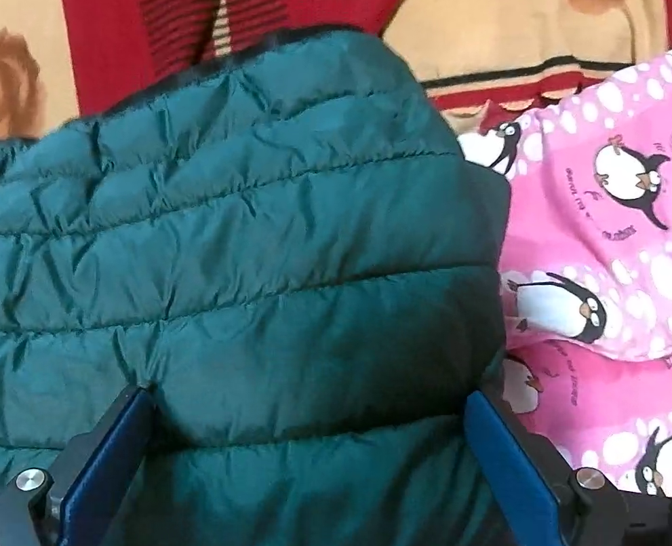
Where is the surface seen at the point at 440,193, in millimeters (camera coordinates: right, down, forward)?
(36, -27, 139)

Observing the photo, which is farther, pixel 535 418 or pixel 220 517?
pixel 535 418

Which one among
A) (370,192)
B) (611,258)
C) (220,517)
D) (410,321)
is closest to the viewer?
(220,517)

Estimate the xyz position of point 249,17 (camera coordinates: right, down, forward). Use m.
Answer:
(-0.056, -0.175, 0.244)

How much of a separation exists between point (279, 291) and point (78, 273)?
0.251 ft

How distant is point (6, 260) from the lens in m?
0.129

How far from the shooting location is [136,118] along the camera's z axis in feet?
0.601

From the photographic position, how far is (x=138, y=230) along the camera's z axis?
14.1 centimetres

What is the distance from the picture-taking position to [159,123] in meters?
0.179

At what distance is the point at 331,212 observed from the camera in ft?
0.442

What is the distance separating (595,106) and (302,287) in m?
0.217

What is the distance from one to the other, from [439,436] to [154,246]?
0.363ft

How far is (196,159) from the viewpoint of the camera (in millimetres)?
161

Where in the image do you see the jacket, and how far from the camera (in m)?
[178,271], 0.130 m

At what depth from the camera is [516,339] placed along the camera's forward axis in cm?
18.2

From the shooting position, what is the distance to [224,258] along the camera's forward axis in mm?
131

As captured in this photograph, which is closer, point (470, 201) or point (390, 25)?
point (470, 201)

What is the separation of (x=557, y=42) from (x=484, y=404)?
0.262 meters
